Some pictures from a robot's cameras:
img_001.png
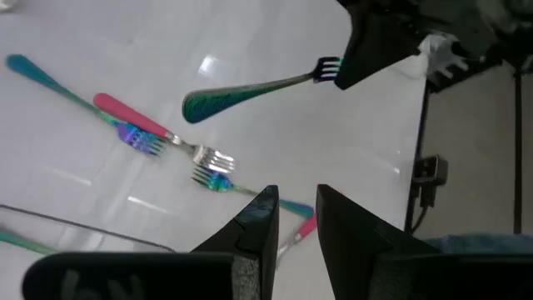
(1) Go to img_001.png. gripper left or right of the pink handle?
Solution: right
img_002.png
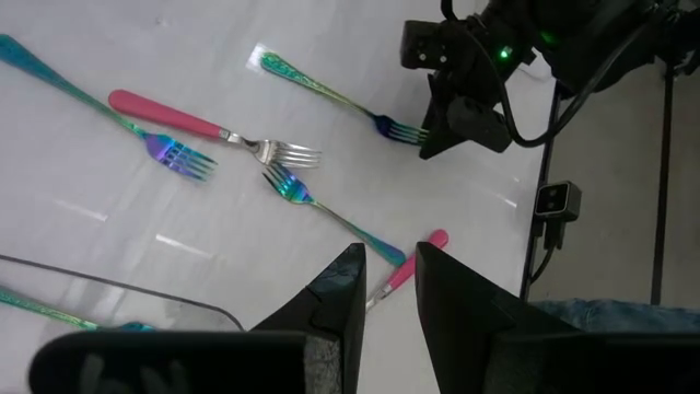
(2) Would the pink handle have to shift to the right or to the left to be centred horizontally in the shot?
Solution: right
